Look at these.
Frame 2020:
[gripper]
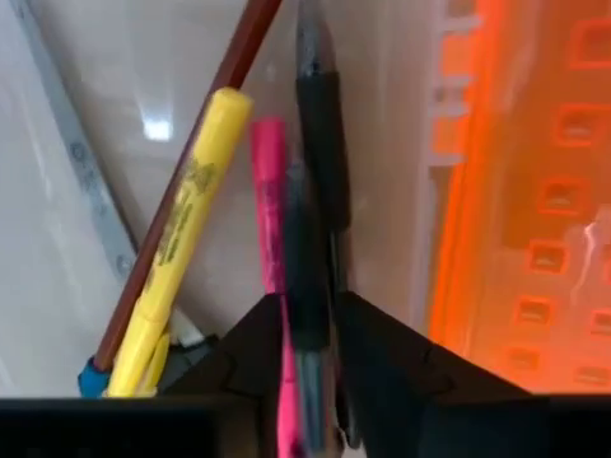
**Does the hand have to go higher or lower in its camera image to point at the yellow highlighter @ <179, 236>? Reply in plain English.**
Needs to go up.

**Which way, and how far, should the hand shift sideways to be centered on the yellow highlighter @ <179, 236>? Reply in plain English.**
It comes to 3.2 centimetres left.

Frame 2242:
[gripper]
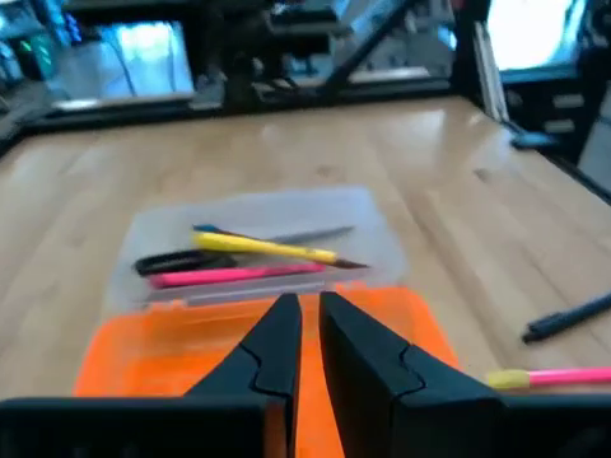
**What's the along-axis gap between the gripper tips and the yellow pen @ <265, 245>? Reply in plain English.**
23.4 centimetres forward.

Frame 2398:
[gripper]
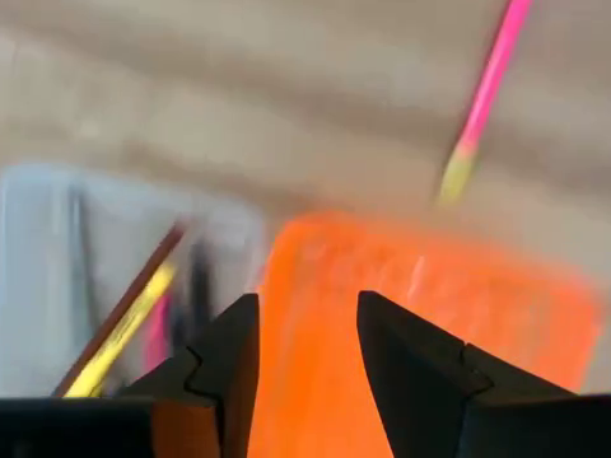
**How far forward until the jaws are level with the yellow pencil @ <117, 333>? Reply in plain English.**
About 9.3 centimetres along the axis.

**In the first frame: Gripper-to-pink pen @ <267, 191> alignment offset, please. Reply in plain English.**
Roughly 1.0 centimetres left and 3.0 centimetres up.

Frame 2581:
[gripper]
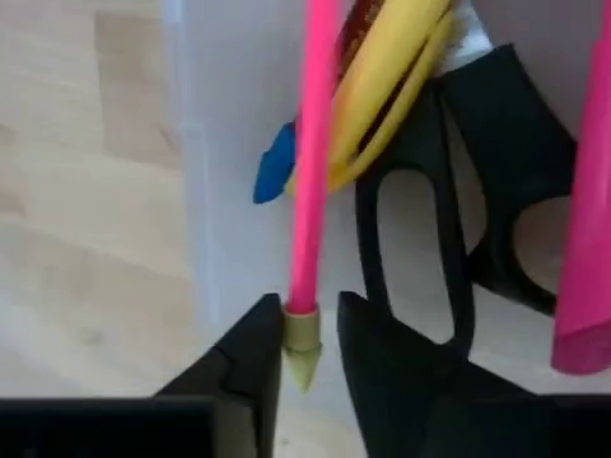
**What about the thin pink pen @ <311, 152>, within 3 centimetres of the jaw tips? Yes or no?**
no

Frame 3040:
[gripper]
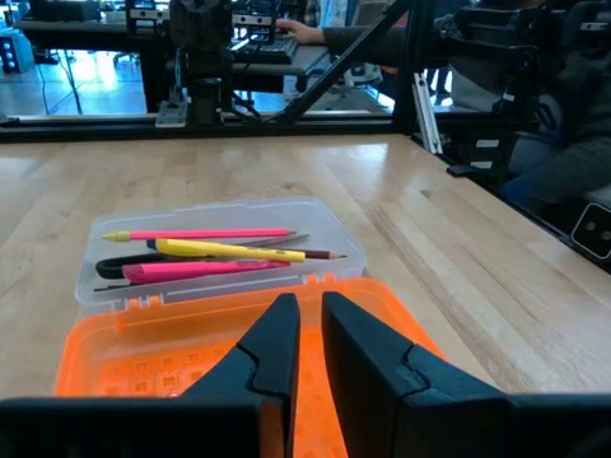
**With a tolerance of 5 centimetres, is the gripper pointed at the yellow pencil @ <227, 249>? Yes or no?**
no

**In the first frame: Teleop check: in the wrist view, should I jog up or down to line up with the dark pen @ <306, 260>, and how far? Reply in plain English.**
Estimate: 1.6 centimetres up.

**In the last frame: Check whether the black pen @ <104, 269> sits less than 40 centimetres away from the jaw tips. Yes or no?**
yes

